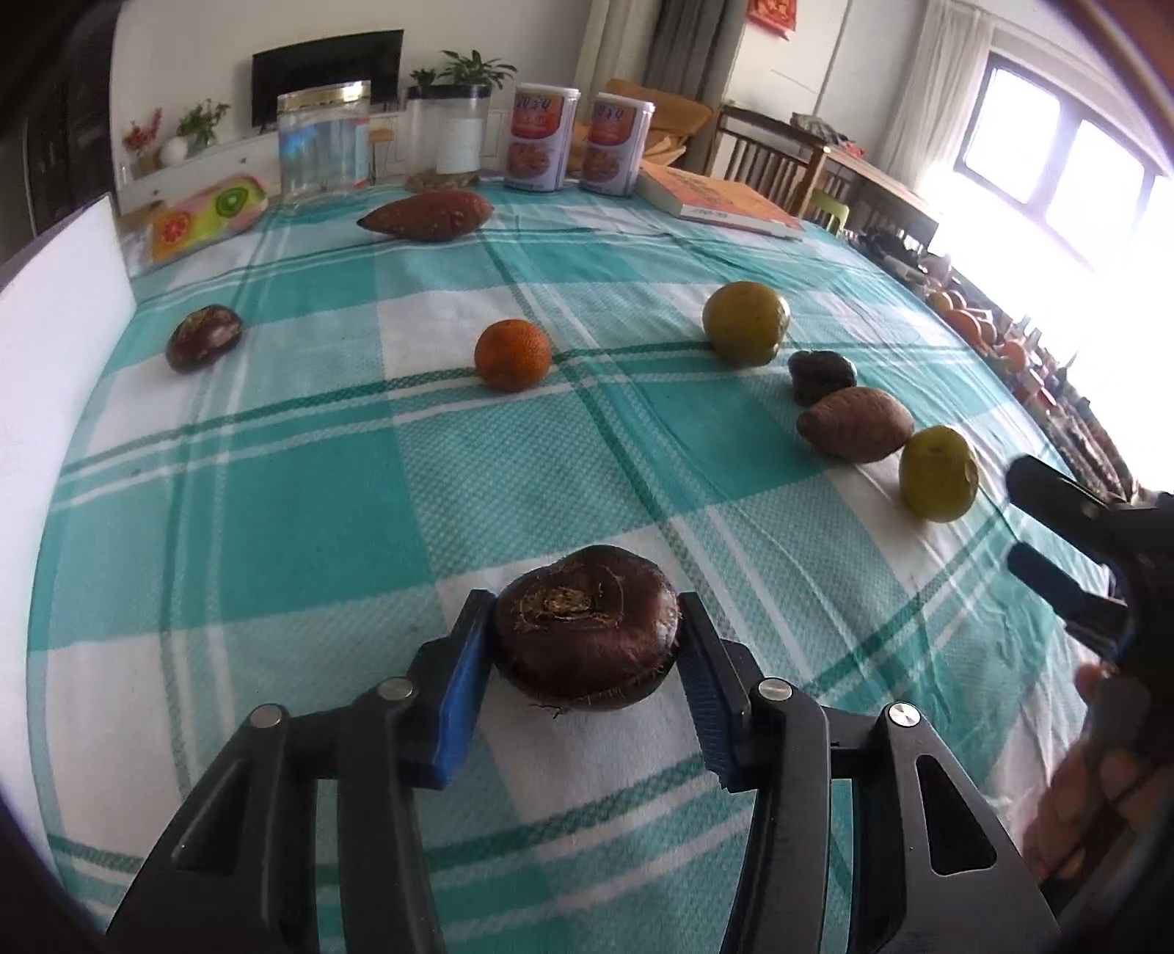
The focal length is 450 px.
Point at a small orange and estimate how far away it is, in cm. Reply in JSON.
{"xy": [511, 356], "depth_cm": 17.8}
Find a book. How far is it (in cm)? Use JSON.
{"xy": [682, 194], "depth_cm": 41.1}
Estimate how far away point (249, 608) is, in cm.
11.0
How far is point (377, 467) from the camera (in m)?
0.153
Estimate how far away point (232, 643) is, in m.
0.102
